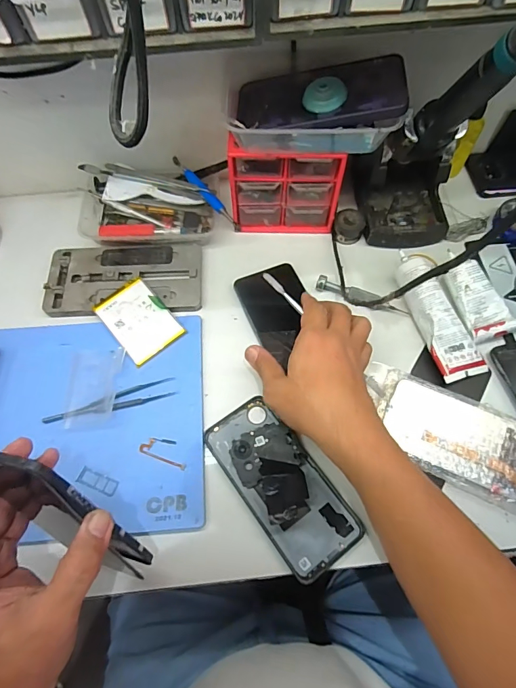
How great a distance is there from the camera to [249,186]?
0.461 meters

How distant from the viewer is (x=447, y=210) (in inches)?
21.38

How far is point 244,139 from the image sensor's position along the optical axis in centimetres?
41.5

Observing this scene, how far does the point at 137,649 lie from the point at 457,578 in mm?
389

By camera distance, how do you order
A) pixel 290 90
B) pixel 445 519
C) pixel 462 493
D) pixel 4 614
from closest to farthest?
pixel 4 614 < pixel 445 519 < pixel 462 493 < pixel 290 90

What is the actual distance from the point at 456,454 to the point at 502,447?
0.042 metres

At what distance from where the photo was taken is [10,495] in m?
0.292

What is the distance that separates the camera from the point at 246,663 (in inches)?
15.18

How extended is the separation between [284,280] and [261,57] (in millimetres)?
233

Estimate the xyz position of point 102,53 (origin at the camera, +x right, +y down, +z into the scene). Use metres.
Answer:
(-0.114, -0.213, 0.301)

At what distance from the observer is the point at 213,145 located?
1.669 feet

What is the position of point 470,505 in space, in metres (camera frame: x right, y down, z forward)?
(0.199, 0.151, 0.384)

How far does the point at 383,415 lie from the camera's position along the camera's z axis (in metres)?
0.410

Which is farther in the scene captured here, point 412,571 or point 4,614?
point 412,571

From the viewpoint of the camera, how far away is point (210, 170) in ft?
1.713

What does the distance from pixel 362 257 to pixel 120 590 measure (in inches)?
16.99

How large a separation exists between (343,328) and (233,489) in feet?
0.605

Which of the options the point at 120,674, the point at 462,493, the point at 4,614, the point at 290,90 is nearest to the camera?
the point at 4,614

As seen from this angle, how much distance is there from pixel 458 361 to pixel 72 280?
1.442ft

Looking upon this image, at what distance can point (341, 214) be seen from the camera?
506 millimetres

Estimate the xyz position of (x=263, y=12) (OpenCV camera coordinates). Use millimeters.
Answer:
(4, -232, 287)

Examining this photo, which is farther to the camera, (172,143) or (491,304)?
(172,143)

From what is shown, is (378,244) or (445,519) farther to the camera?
(378,244)
